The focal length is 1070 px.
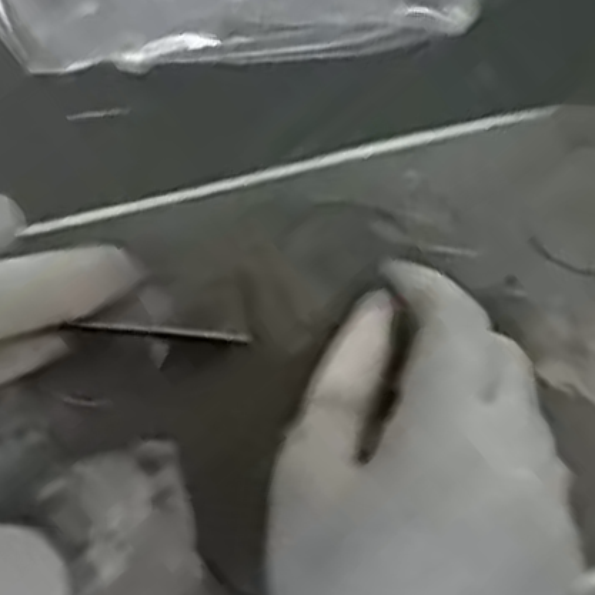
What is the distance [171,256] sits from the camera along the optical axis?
346mm

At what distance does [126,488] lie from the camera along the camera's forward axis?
330 mm

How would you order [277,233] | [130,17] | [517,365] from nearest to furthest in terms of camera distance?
1. [517,365]
2. [277,233]
3. [130,17]

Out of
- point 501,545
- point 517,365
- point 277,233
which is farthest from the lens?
point 277,233

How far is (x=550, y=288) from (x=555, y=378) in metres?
0.030

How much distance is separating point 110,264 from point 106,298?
10 millimetres

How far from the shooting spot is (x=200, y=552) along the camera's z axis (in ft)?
1.068

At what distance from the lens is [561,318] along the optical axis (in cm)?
34.6

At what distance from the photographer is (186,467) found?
0.333 m

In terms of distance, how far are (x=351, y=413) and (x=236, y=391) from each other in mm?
51

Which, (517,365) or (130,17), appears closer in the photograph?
(517,365)

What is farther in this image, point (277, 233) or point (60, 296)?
point (277, 233)

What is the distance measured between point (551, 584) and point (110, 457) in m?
0.138

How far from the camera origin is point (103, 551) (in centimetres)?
32.6

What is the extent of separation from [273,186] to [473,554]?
14.4 centimetres

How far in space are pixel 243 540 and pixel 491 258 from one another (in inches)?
4.74

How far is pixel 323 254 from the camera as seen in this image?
0.351 metres

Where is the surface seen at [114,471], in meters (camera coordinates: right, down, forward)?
(-0.056, 0.054, 0.332)

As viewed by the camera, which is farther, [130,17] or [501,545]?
[130,17]

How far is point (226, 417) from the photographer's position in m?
0.337

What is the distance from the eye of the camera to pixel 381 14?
16.79 inches

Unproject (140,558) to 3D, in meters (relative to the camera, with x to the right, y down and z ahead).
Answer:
(-0.047, 0.079, 0.325)

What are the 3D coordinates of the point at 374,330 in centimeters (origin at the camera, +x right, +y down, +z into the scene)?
(2.2, 0.9, 30.9)
